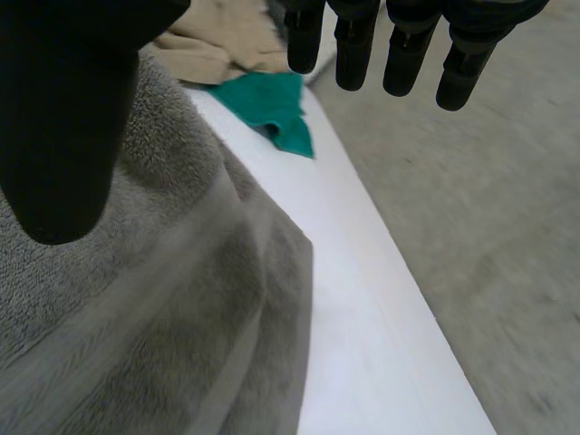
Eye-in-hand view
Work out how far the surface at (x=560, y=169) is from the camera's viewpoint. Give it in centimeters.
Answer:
Close to 50.2 centimeters.
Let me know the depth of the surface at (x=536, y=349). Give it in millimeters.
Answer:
Roughly 477 millimeters.
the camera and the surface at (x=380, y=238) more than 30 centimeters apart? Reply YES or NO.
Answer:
YES
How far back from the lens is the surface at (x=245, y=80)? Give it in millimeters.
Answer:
Depth: 549 millimeters.
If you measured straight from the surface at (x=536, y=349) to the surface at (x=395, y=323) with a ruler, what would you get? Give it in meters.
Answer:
Close to 0.195 meters.
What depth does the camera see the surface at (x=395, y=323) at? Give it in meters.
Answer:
It's roughly 0.476 meters from the lens.
